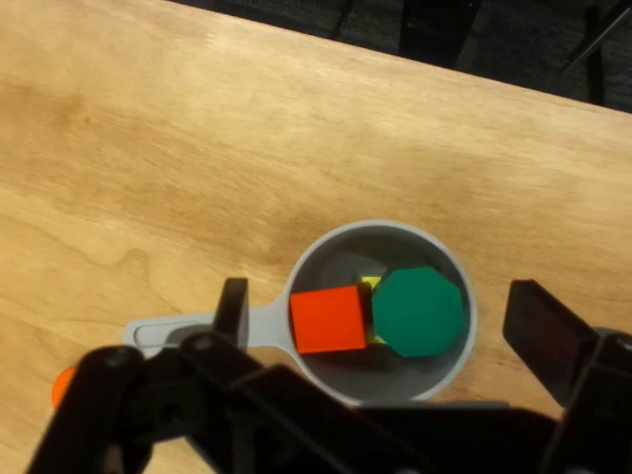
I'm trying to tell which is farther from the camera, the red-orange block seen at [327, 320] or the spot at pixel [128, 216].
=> The spot at pixel [128, 216]
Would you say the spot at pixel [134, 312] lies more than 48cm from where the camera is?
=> No
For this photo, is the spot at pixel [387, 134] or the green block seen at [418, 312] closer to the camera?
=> The green block seen at [418, 312]
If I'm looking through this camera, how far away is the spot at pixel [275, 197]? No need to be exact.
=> Approximately 29cm
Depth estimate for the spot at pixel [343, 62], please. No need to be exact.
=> Approximately 28cm
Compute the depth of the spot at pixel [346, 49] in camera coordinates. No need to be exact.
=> Approximately 28cm
